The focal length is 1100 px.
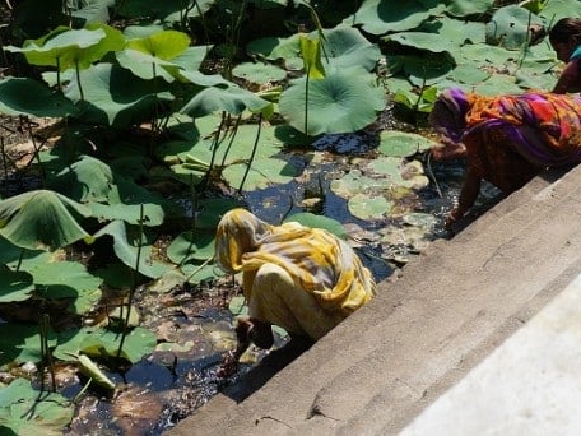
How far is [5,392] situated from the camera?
12.4ft

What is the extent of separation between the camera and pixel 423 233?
5440 mm

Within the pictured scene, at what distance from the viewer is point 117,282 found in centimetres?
502

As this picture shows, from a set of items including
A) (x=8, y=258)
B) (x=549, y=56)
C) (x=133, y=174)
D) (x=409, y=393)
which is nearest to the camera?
(x=409, y=393)

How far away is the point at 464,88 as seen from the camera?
22.0ft

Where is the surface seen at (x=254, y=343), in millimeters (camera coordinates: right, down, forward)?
(-141, 489, 4297)

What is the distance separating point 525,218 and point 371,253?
102 centimetres

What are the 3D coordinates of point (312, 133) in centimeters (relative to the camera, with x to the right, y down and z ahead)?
(12, -46, 598)

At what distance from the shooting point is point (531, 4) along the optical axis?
7.07 meters

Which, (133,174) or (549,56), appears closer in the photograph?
(133,174)

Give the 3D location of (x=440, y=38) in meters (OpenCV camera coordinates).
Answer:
(0.94, -1.13, 6.92)

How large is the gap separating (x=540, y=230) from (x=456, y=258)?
1.12ft

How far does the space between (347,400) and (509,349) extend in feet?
1.86

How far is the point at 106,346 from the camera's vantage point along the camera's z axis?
4.57 meters

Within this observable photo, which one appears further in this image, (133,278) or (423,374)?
(133,278)

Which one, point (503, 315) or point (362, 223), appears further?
point (362, 223)

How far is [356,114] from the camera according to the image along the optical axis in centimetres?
599

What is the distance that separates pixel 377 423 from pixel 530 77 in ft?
14.6

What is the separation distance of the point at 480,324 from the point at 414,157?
8.95ft

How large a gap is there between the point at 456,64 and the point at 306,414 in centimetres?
406

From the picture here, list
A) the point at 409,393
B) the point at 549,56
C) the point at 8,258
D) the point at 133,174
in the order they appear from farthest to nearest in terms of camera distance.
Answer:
the point at 549,56 → the point at 133,174 → the point at 8,258 → the point at 409,393

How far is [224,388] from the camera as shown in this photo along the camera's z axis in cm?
426

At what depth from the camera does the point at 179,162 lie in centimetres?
600
